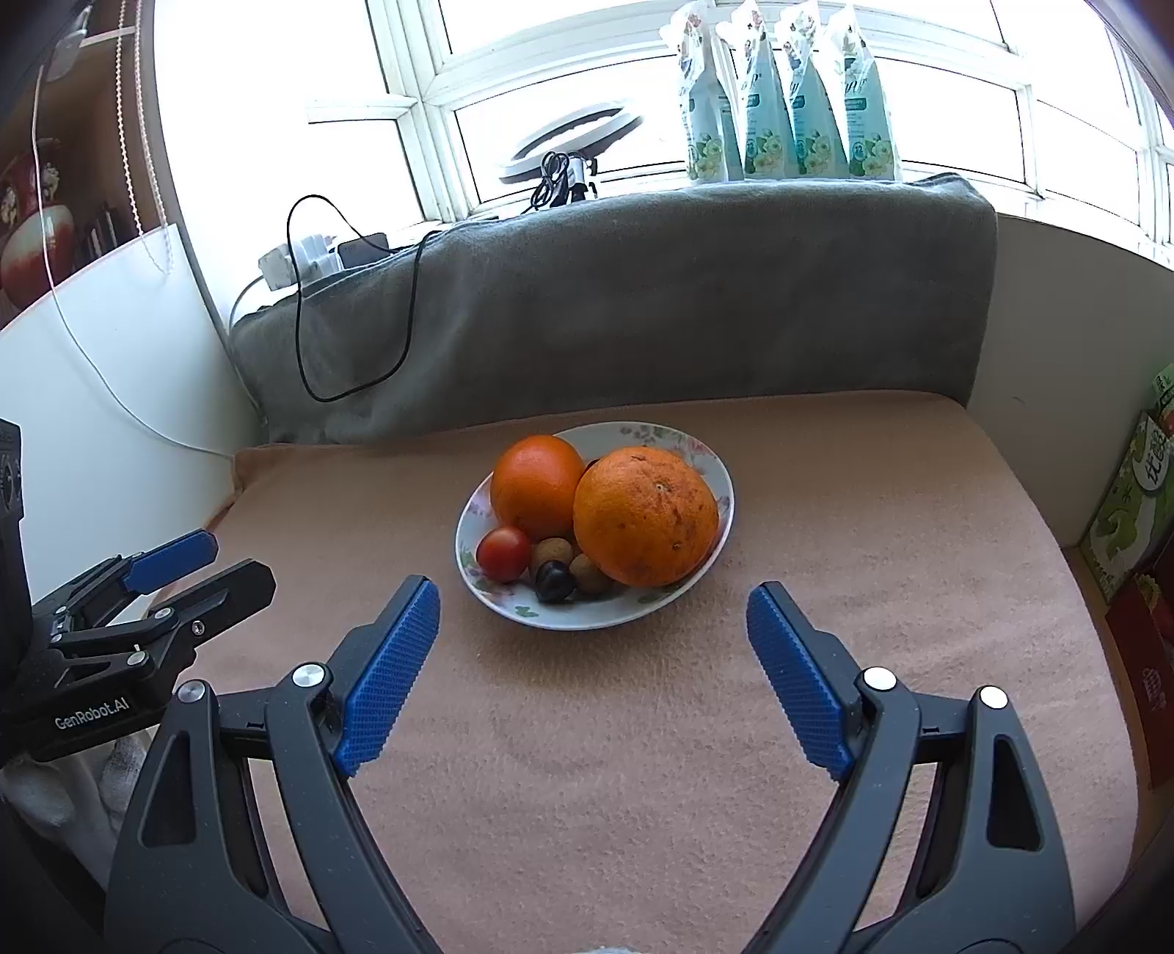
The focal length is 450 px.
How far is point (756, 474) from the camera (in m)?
0.31
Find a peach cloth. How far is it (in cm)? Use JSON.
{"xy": [621, 787], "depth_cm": 16.2}
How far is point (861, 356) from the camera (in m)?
0.32
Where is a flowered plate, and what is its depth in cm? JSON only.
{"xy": [515, 601], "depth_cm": 24.1}
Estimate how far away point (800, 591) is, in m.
0.22
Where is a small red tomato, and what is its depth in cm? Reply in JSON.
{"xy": [503, 555], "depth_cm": 24.8}
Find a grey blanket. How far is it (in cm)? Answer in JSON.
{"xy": [739, 289], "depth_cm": 30.6}
